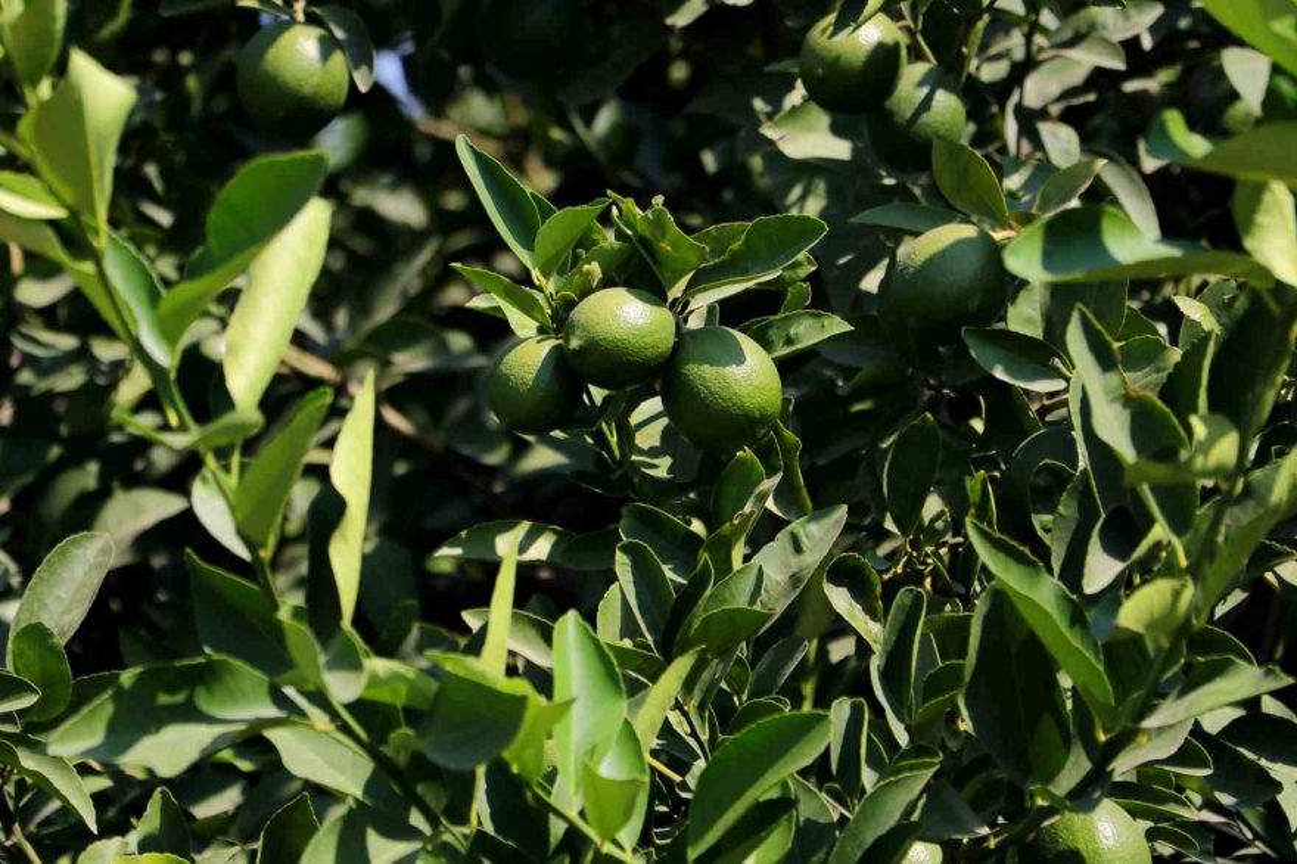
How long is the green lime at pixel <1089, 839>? About 4.4 centimeters.
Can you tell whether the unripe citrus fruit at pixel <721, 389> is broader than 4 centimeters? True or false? True.
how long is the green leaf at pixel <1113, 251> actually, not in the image About 8.2 centimeters.
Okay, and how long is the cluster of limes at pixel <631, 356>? About 11.8 centimeters.
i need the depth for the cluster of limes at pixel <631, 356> About 93.4 centimeters.
